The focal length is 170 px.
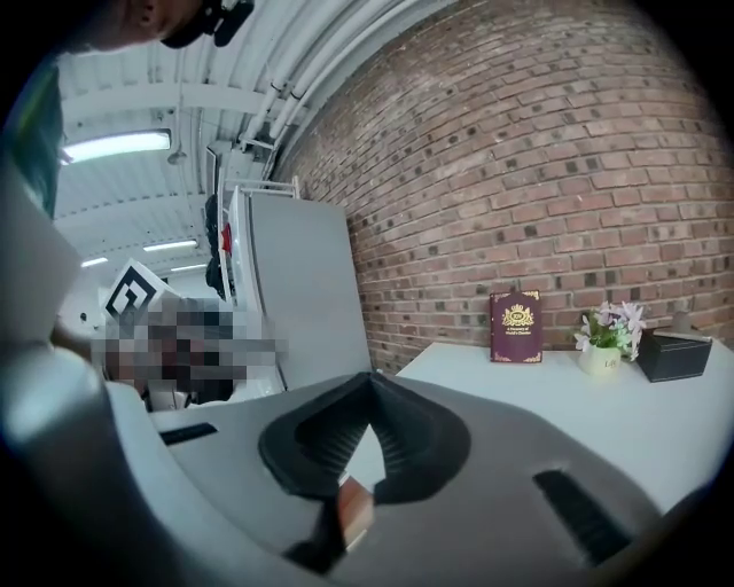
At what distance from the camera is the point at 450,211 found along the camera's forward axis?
0.605 metres

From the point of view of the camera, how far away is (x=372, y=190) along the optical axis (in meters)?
0.855

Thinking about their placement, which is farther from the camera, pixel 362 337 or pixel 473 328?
pixel 362 337

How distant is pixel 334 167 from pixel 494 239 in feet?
3.519

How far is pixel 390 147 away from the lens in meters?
0.718

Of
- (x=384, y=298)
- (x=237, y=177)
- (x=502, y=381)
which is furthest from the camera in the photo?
(x=237, y=177)

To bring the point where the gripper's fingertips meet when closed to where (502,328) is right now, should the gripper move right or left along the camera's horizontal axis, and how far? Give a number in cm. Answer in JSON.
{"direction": "right", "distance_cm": 43.9}

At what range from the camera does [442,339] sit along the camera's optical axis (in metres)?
0.718

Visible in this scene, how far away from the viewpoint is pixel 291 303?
683mm

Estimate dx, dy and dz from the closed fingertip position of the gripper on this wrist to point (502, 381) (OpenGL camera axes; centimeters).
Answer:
(38.7, -21.1, -26.8)

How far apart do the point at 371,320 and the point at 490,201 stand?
840 millimetres

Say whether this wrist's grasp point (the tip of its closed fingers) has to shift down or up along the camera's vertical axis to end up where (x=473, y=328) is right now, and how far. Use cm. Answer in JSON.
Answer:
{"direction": "down", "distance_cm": 11.1}

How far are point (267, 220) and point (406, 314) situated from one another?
760mm

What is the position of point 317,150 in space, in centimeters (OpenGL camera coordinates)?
(-40.8, 110.6, -114.9)

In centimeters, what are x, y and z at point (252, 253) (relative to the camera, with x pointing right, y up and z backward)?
(-43.8, 12.8, -58.2)

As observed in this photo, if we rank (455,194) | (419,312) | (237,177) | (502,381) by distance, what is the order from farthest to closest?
(237,177) > (419,312) > (455,194) > (502,381)

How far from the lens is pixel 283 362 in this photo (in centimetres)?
62.8

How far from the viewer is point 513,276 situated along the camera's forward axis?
489 millimetres

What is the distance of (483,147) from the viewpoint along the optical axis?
1.487 ft

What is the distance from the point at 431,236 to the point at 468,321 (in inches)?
14.92

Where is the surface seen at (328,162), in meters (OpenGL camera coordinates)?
(-0.281, 0.904, -1.068)

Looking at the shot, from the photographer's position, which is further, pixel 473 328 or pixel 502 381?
pixel 473 328

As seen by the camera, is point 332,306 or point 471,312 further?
point 332,306

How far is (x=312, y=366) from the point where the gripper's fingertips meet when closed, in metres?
0.723

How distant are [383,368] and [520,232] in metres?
0.979

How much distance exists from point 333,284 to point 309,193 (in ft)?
3.177

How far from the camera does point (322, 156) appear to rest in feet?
3.631
